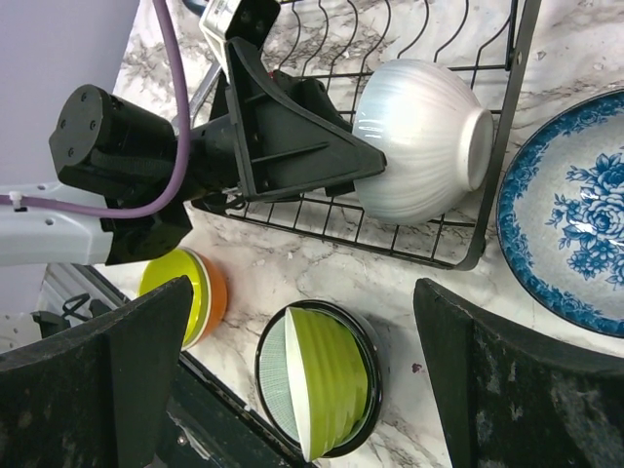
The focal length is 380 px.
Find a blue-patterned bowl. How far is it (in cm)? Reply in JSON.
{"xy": [560, 216], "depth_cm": 23.3}
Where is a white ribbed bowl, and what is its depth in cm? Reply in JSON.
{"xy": [419, 114], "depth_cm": 22.9}
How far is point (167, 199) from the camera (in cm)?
28.0
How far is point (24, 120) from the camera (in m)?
0.622
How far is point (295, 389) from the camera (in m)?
0.256
